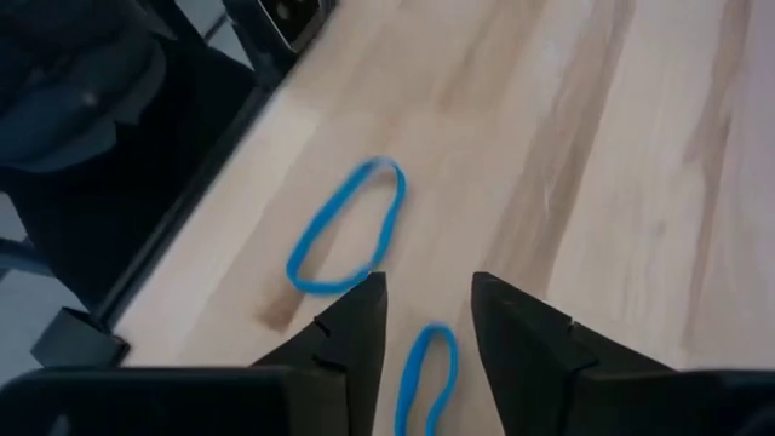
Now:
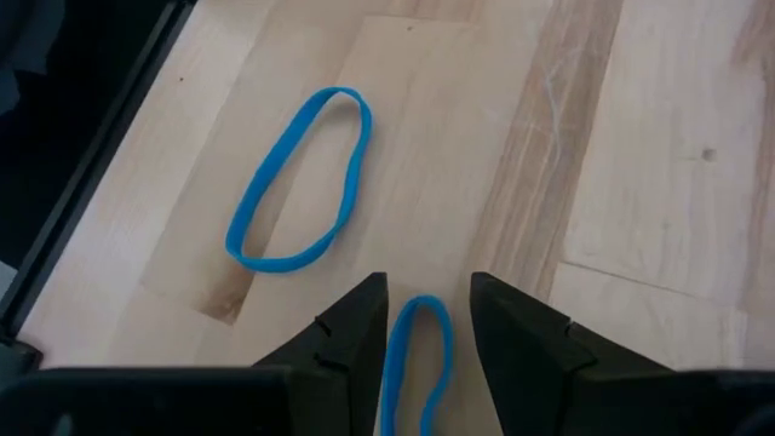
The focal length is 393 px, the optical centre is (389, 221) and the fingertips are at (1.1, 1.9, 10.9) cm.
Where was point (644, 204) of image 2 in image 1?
[611, 263]
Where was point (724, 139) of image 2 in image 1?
[674, 219]
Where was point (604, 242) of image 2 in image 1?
[578, 291]
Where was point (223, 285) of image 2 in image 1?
[279, 302]
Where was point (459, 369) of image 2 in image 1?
[460, 381]
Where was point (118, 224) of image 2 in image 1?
[202, 251]
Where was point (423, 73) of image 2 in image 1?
[448, 153]
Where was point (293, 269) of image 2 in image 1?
[334, 293]
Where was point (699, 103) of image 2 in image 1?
[656, 190]
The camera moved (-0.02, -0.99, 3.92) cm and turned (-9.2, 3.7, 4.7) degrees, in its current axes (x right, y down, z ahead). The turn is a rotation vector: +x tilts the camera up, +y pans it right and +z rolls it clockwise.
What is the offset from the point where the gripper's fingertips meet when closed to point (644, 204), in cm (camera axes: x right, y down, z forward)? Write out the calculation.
Match in image 1: (611, 263)
Lens distortion: small
Corrected for the turn = (611, 263) rotated by (9.2, -3.7, -4.7) degrees = (579, 183)
Disparity in x = 579 - 644 = -65 px
Pixels from centre = 579 - 389 = 190 px
Depth = (focal length · move right - pixels from centre · move ahead) / disparity = (393 · (-0.02) - 190 · 3.92) / (-65) = (-7.86 - 744.8) / (-65) = -752.66 / (-65) = 11.6 cm
Right of the camera = (x - centre x) · depth / focal length = (644 - 389) · 11.6 / 393 = 7.5 cm
Down from the camera = (y - centre y) · depth / focal length = (204 - 221) · 11.6 / 393 = -0.5 cm
Offset = (right, down, depth) - fingertips = (7.5, -0.5, 11.6) - (1.1, 1.9, 10.9) = (6.4, -2.4, 0.7) cm
Between the fingers? no
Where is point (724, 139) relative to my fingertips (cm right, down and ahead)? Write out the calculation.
Match in image 1: (674, 219)
Lens distortion: small
Corrected for the turn = (674, 219) rotated by (9.2, -3.7, -4.7) degrees = (638, 135)
Disparity in x = 638 - 724 = -86 px
Pixels from centre = 638 - 389 = 249 px
Depth = (focal length · move right - pixels from centre · move ahead) / disparity = (393 · (-0.02) - 249 · 3.92) / (-86) = (-7.86 - 976.08) / (-86) = -983.94 / (-86) = 11.4 cm
Right of the camera = (x - centre x) · depth / focal length = (724 - 389) · 11.4 / 393 = 9.7 cm
Down from the camera = (y - centre y) · depth / focal length = (139 - 221) · 11.4 / 393 = -2.4 cm
Offset = (right, down, depth) - fingertips = (9.7, -2.4, 11.4) - (1.1, 1.9, 10.9) = (8.6, -4.3, 0.5) cm
Between the fingers? no
